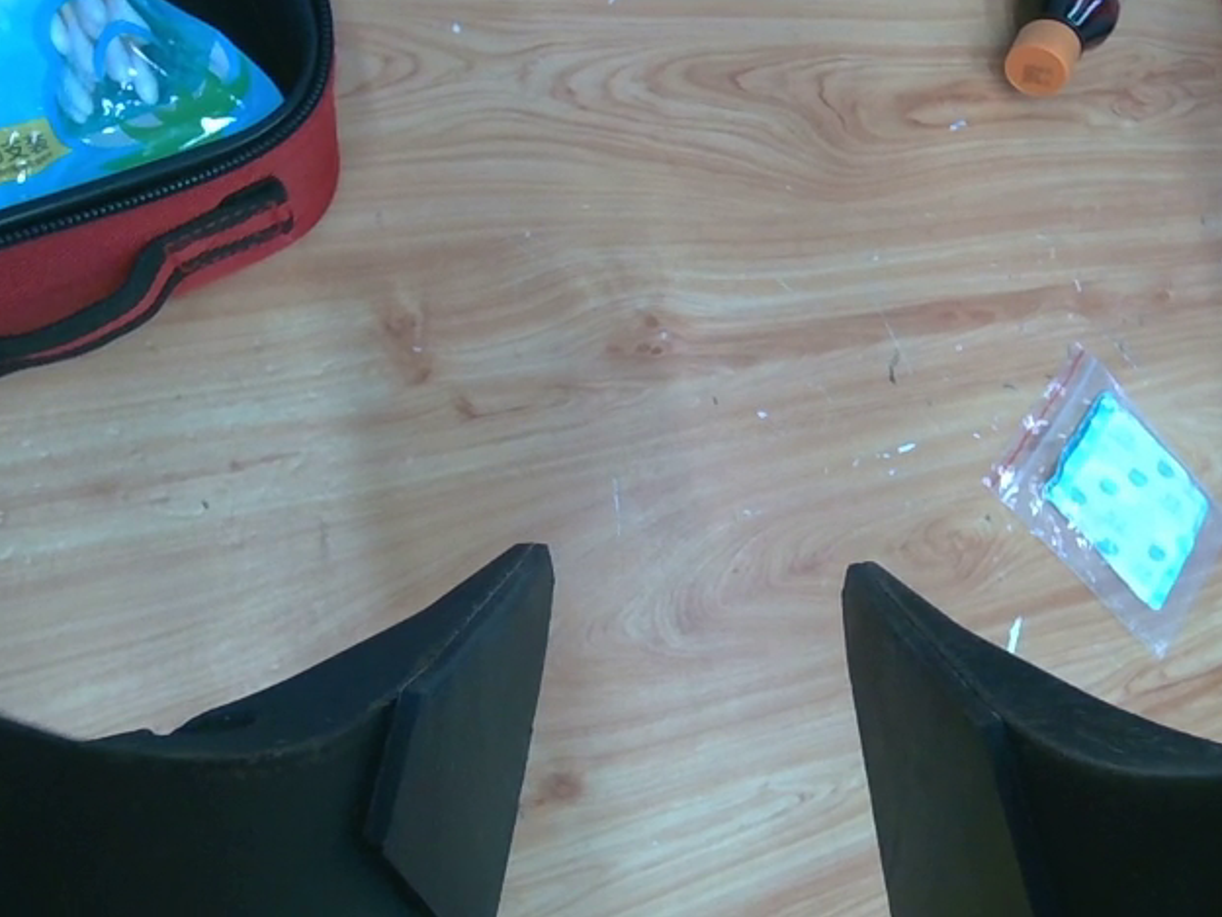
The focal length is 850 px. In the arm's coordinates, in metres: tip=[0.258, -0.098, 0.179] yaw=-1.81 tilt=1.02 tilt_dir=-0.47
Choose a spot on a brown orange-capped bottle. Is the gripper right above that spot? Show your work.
Brown orange-capped bottle: pixel (1052, 51)
Going straight down, the gripper lands at: (533, 552)
Error right in the picture ≈ 0.208 m
Error up in the picture ≈ 0.220 m
Picture right, in the arm's axes = (cos(yaw), sin(yaw)) = (cos(-1.81), sin(-1.81)) = (-0.237, -0.972)
Picture up, in the arm's axes = (-sin(yaw), cos(yaw)) = (0.972, -0.237)
Move = error right × picture right + error up × picture up = 0.208 × (-0.237, -0.972) + 0.220 × (0.972, -0.237) = (0.165, -0.254) m
New position = tip + move = (0.258, -0.098) + (0.165, -0.254) = (0.423, -0.352) m
Distance to move = √(0.165² + (-0.254)²) = 0.303 m
Lined up (within 0.02 m)? 0.303 ≥ 0.02, so no
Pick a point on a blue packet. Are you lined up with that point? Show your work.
Blue packet: pixel (69, 81)
Going straight down, the gripper lands at: (533, 552)
Error right in the picture ≈ -0.144 m
Error up in the picture ≈ 0.131 m
Picture right, in the arm's axes = (cos(yaw), sin(yaw)) = (cos(-1.81), sin(-1.81)) = (-0.237, -0.972)
Picture up, in the arm's axes = (-sin(yaw), cos(yaw)) = (0.972, -0.237)
Move = error right × picture right + error up × picture up = -0.144 × (-0.237, -0.972) + 0.131 × (0.972, -0.237) = (0.161, 0.109) m
New position = tip + move = (0.258, -0.098) + (0.161, 0.109) = (0.419, 0.011) m
Distance to move = √(0.161² + 0.109²) = 0.194 m
Lined up (within 0.02 m)? 0.194 ≥ 0.02, so no
